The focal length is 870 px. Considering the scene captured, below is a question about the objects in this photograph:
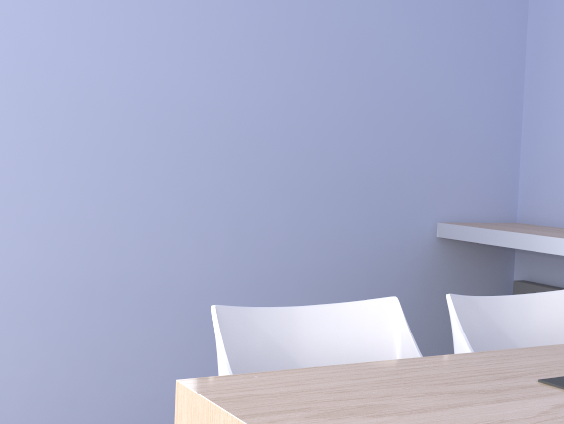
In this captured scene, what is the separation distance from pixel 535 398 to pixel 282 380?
0.40m

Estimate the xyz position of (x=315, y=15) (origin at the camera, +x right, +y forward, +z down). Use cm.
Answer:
(13, 342, -77)

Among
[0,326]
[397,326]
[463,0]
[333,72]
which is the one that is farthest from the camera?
[463,0]

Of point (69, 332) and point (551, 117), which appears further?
point (551, 117)

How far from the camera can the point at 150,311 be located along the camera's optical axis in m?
3.18

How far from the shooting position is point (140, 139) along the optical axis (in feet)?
10.2

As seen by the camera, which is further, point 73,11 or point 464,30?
point 464,30

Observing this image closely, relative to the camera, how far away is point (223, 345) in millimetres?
1636

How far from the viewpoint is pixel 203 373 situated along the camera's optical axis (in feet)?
10.8

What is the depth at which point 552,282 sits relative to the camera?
380 cm

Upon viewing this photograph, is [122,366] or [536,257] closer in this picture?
[122,366]

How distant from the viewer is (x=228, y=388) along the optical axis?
1354 mm

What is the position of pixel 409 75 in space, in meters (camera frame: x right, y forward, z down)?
(0.54, 3.65, -0.57)

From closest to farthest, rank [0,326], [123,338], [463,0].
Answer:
[0,326] < [123,338] < [463,0]

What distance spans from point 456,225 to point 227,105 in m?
1.12

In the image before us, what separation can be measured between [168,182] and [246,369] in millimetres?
1551

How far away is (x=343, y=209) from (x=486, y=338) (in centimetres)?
154

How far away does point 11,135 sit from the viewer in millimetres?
2905

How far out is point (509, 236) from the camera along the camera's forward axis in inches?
133

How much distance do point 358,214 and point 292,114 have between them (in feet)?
1.67

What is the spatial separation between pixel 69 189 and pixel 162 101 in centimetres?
46

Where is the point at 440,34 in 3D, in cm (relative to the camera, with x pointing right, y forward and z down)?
(68, 372, -76)

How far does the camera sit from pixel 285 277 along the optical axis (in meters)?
3.44
